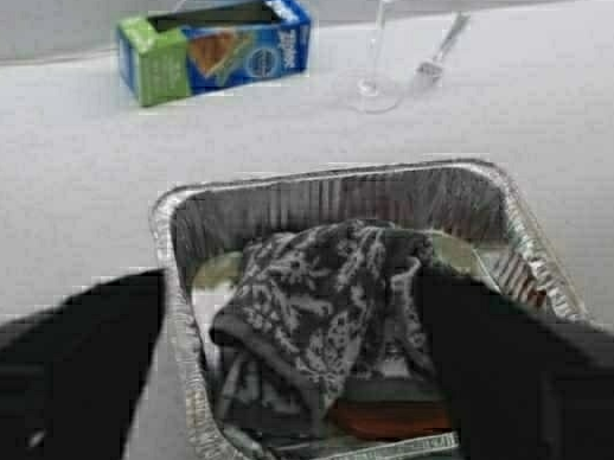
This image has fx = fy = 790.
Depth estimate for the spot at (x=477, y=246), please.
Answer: Around 24.2 in.
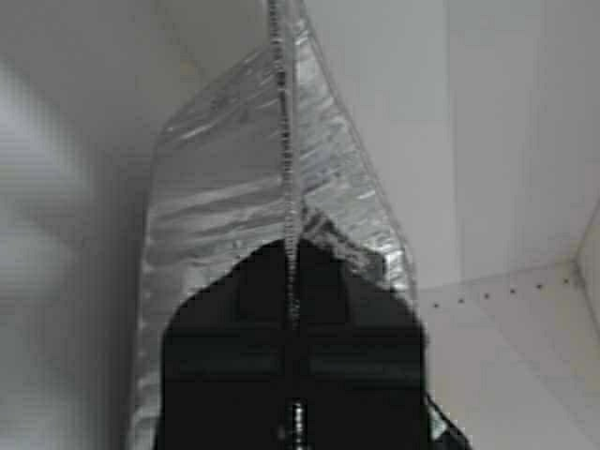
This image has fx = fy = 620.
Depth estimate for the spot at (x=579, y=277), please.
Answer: Around 29.5 in.
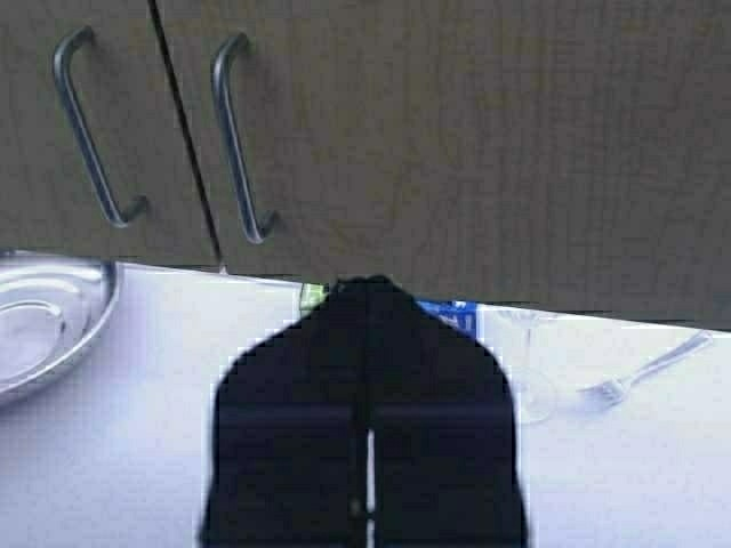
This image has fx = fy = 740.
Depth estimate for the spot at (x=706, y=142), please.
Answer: Around 11.4 in.
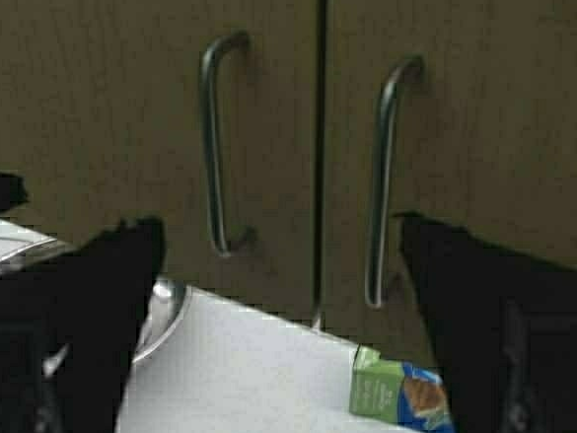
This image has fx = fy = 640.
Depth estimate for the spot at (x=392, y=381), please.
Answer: Around 23.1 in.
